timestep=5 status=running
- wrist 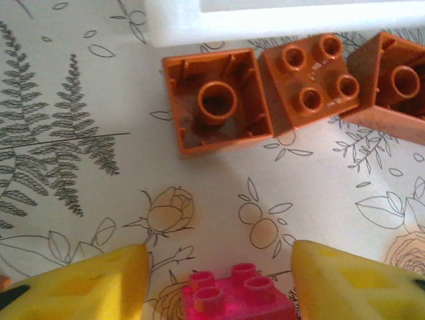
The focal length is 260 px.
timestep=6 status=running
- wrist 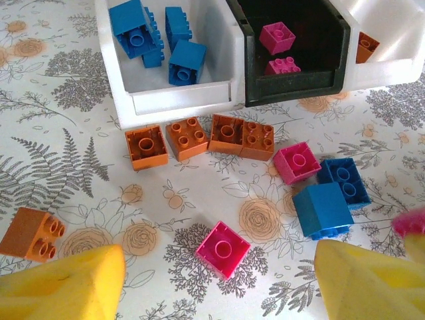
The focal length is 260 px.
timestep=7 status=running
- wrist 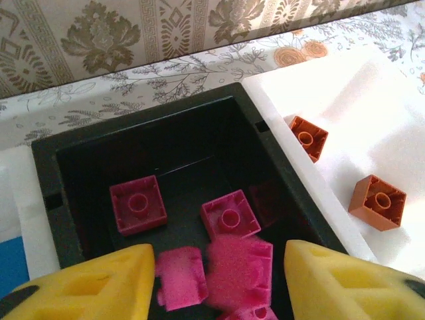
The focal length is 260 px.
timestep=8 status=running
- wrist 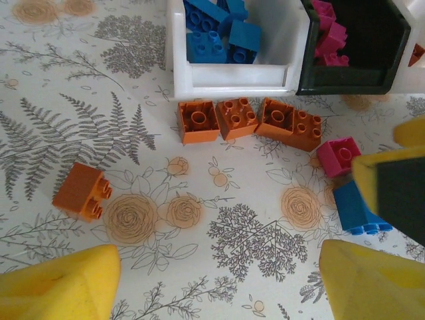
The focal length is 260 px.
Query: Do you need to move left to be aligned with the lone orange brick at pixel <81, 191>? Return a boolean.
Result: True
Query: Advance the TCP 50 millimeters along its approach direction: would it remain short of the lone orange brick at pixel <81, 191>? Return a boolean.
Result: True
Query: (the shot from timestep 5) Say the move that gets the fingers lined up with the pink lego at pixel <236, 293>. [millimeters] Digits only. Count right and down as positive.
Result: +5, +4
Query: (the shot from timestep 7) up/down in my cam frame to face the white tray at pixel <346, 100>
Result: up
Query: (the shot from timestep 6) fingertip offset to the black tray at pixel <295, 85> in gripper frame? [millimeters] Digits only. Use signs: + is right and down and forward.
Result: +83, -24, +210
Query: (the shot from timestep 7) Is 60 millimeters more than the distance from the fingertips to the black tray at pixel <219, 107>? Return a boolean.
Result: False
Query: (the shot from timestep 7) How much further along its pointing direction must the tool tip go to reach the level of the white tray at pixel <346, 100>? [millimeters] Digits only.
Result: 158
